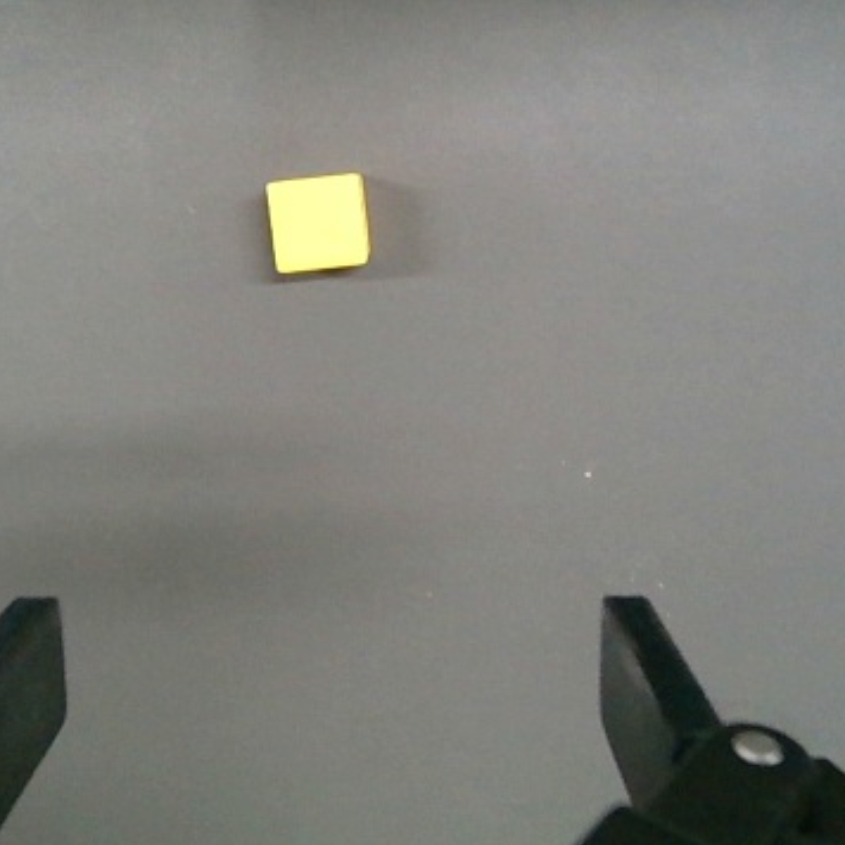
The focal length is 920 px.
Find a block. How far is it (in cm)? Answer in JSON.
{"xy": [316, 217], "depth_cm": 50.4}
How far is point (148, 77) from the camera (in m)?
0.544
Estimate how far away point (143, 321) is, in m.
0.565
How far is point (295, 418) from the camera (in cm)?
57.1
